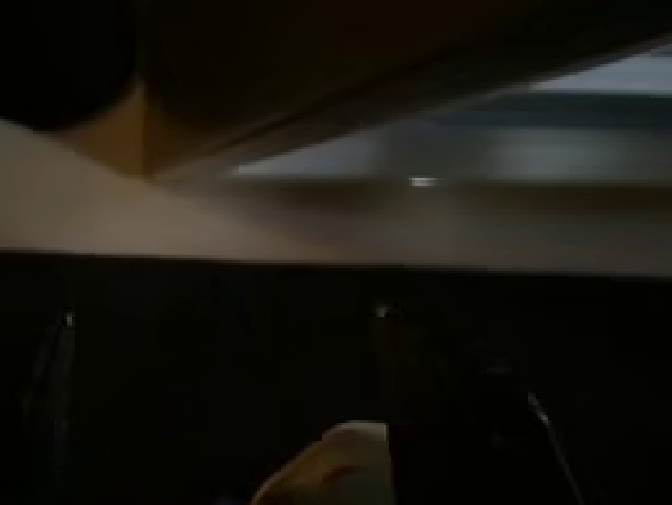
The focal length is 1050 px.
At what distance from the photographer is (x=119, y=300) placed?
599 mm

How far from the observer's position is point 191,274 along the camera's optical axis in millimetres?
612

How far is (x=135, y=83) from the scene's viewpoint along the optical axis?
593 millimetres

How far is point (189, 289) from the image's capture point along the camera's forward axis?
61.2cm

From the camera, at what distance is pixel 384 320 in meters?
0.107

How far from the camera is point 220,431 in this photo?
61.7 centimetres

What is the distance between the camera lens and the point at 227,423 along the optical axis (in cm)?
61.9

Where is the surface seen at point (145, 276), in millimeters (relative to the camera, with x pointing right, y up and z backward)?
(-111, -14, -603)

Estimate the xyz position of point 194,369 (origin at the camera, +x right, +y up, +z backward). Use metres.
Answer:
(-0.084, -0.069, -0.614)

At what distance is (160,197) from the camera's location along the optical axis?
1.983ft

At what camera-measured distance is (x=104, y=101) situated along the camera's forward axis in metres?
0.586

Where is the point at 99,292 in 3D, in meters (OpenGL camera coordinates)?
(-0.137, -0.023, -0.596)
